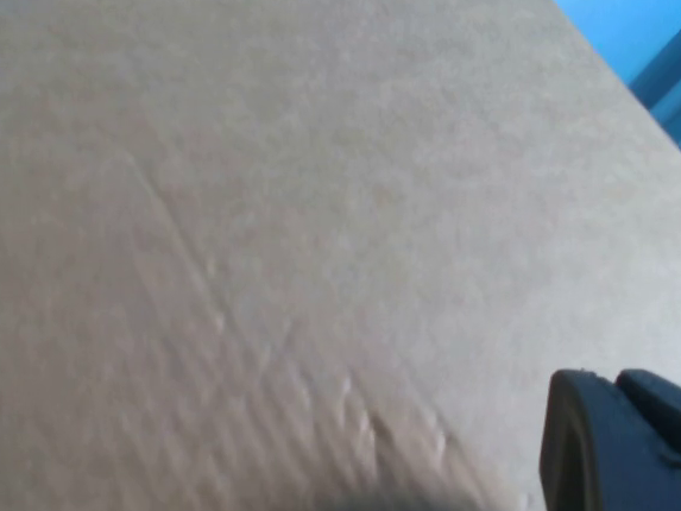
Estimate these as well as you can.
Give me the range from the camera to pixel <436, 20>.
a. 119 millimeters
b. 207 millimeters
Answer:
b. 207 millimeters
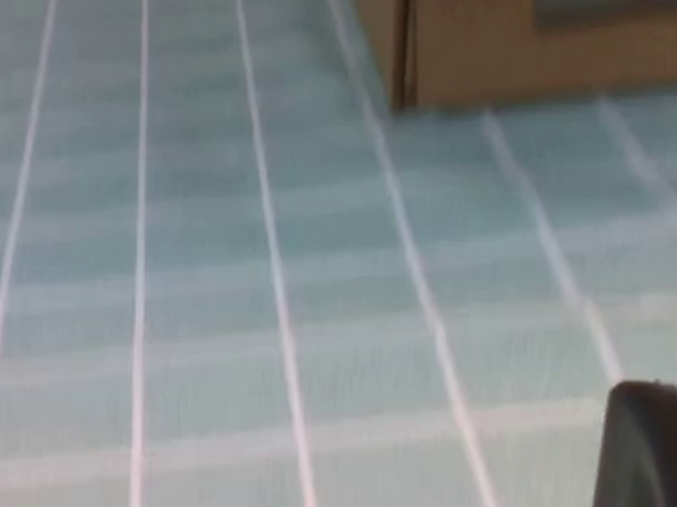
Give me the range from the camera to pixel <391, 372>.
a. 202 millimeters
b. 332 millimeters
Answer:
b. 332 millimeters
